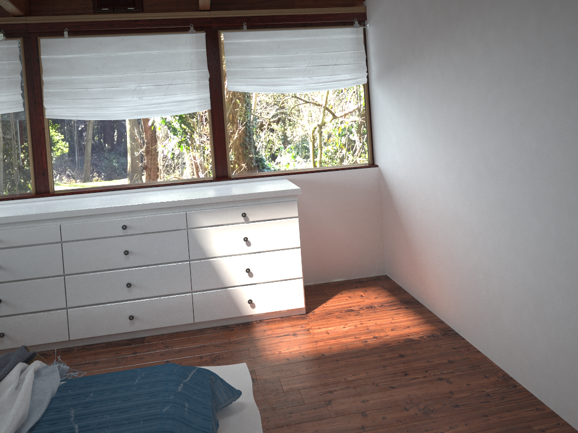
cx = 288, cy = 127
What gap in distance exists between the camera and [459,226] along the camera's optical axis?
2864 mm

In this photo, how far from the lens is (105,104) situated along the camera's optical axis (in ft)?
12.2

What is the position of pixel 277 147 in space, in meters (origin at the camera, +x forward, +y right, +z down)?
(4.07, -0.09, 0.17)

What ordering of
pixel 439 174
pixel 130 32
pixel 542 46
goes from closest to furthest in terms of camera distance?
pixel 542 46
pixel 439 174
pixel 130 32

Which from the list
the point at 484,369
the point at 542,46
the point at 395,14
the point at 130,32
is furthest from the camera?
the point at 130,32

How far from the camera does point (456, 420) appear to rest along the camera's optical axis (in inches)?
84.7

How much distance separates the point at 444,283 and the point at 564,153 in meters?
1.42

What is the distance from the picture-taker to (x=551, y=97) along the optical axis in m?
2.04

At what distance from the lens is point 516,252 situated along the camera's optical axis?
2.35 meters

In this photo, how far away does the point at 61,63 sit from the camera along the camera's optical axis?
3692 mm

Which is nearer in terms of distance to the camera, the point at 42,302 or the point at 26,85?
the point at 42,302

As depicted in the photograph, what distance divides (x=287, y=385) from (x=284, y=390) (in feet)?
0.15

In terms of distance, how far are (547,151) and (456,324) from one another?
4.64 feet

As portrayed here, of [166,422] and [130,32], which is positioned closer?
[166,422]

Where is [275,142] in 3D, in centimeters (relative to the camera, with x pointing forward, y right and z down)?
(407, -11, 13)

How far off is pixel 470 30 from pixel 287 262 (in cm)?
189

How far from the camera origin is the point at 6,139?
146 inches

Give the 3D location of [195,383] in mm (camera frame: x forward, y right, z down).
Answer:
(2150, -408, 1121)

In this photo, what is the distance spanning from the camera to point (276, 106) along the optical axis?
13.3 ft

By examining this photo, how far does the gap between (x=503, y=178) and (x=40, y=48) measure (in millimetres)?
3317

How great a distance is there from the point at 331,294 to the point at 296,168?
102cm

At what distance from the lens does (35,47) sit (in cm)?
373

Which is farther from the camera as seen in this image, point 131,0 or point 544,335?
point 131,0
